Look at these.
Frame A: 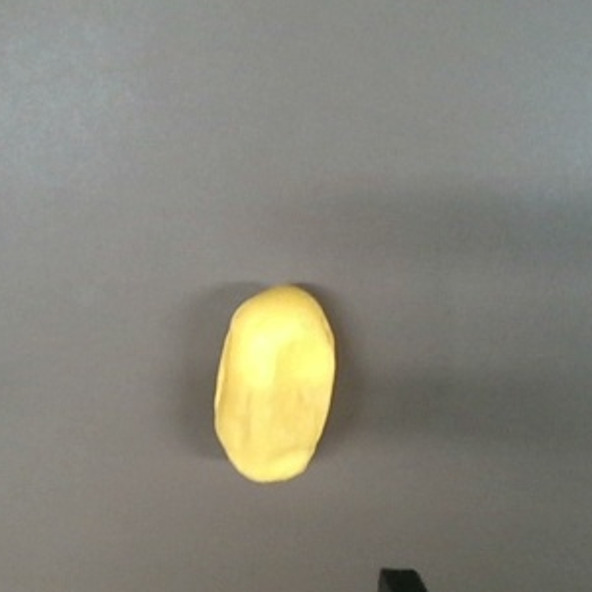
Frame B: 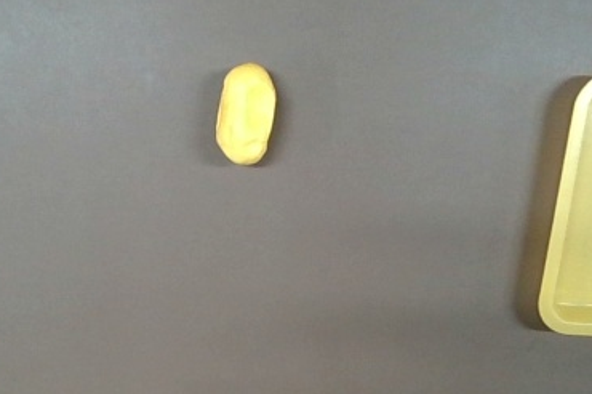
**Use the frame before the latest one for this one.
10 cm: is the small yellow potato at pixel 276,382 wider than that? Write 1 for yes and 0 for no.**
0

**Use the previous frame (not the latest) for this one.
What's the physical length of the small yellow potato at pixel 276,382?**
Maybe 9.0 cm.

